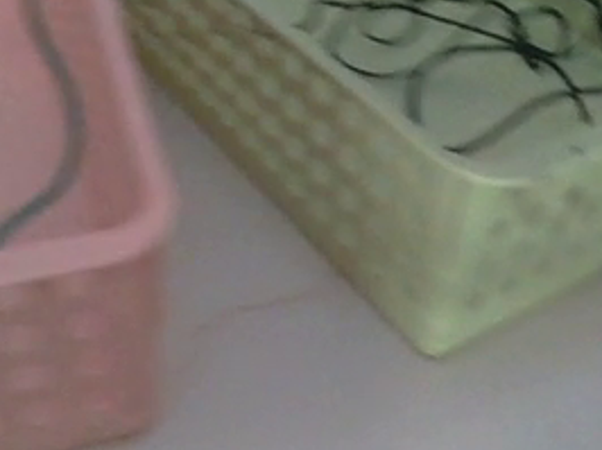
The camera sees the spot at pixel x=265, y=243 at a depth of 31.4 centimeters.
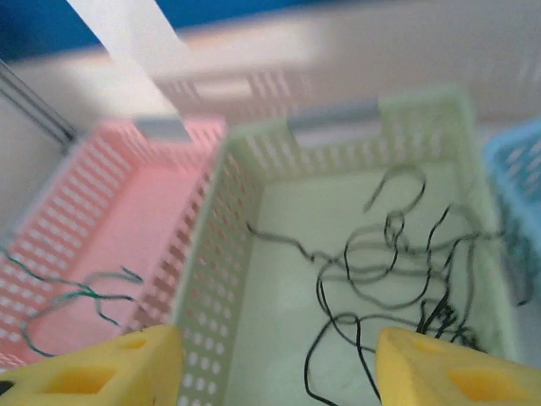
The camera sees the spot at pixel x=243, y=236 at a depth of 35.6 centimeters.
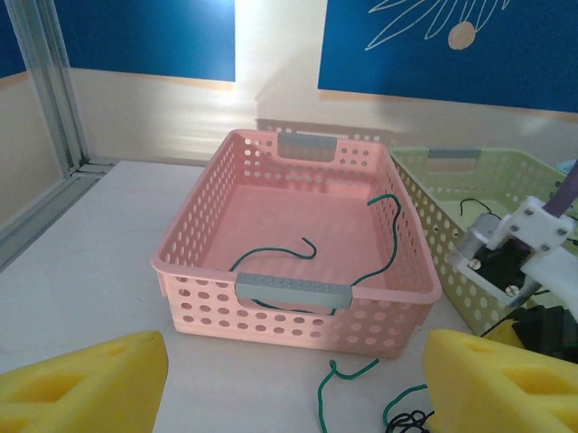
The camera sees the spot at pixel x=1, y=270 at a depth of 35.4 centimeters.
